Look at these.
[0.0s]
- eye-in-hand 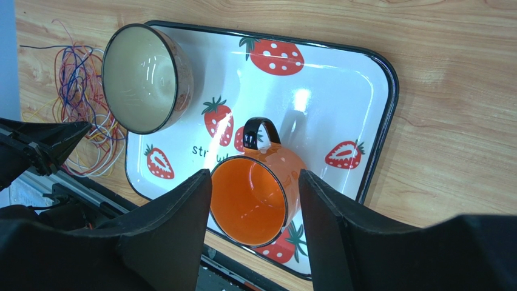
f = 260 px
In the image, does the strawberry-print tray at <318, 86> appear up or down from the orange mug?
Up
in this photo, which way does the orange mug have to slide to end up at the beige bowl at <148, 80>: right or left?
Left
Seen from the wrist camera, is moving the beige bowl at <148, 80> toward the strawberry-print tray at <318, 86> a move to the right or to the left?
Right
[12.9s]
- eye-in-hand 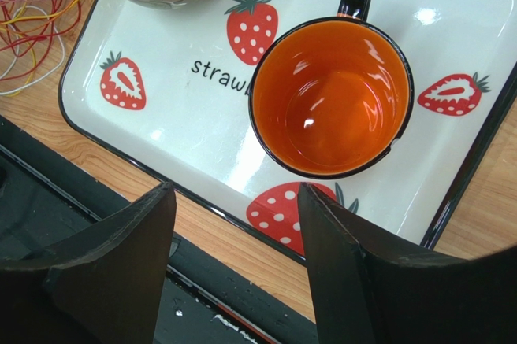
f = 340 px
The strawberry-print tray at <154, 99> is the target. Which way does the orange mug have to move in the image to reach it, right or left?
Left
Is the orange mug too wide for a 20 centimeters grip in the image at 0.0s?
No
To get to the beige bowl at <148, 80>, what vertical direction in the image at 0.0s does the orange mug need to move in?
Up
